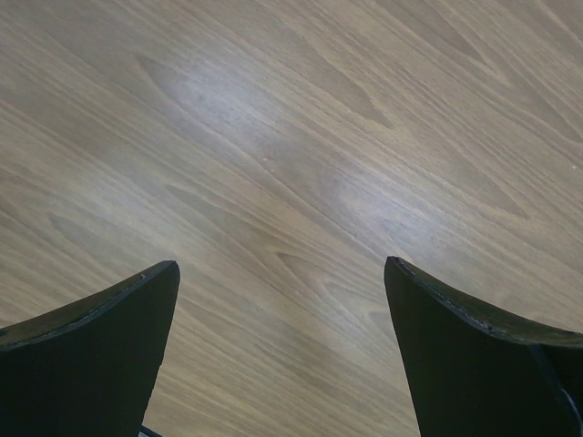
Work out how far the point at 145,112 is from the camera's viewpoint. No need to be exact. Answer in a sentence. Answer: The distance from the camera to the point at 145,112 is 26 cm.
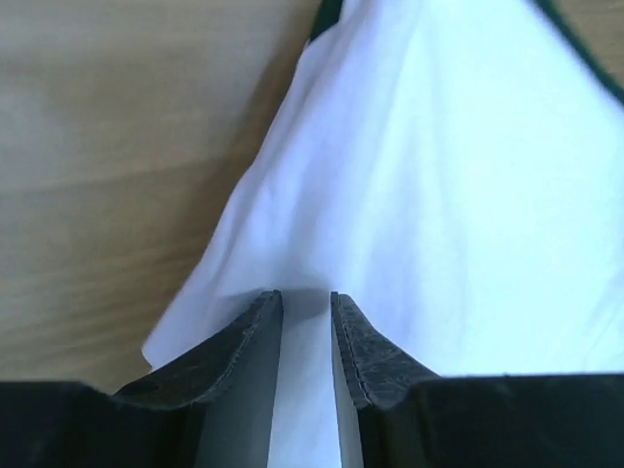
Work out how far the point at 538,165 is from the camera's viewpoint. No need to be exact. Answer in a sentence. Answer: The distance from the camera to the point at 538,165 is 20 cm.
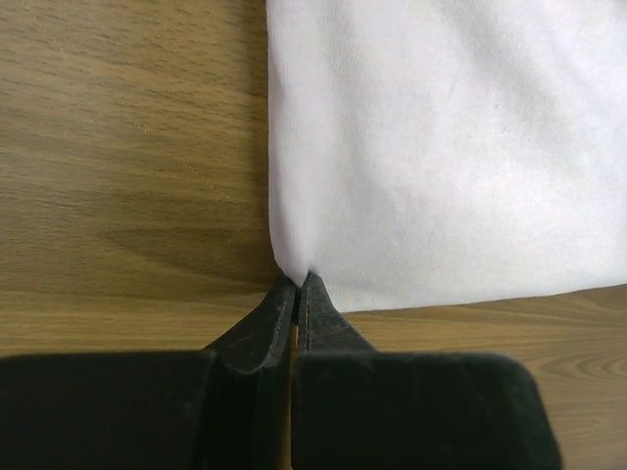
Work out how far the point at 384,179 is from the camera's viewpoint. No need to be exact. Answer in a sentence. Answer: The distance from the camera to the point at 384,179 is 13 cm.
